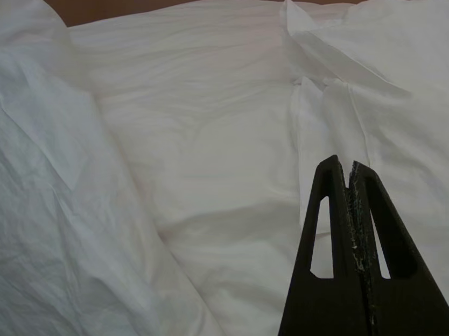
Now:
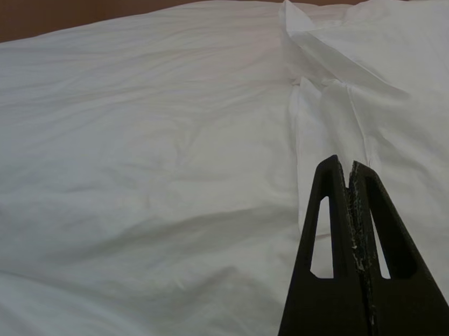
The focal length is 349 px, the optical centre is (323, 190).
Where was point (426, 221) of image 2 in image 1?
[428, 220]
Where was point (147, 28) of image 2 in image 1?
[147, 27]
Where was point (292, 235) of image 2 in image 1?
[293, 234]
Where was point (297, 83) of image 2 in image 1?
[299, 83]
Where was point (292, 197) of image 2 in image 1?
[294, 194]
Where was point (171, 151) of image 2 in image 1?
[172, 150]
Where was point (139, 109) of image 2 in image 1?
[139, 108]
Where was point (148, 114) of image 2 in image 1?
[148, 113]
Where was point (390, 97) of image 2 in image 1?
[391, 96]
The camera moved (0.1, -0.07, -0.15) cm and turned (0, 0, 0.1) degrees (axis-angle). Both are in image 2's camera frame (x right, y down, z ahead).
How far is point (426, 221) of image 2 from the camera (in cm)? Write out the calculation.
In image 1: (428, 220)
Lens distortion: small
Corrected for the turn = (428, 220) rotated by (0, 0, -0.1) degrees = (428, 220)
Parallax in x = 428 - 426 = 2 px, too small to triangulate
Depth by eye ≈ 28.9 cm
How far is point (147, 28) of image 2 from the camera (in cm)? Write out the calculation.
In image 1: (147, 27)
Lens distortion: small
Corrected for the turn = (147, 27) rotated by (0, 0, -0.1) degrees = (147, 27)
Parallax in y = 27 - 28 = -1 px, too small to triangulate
Depth by eye ≈ 101.3 cm
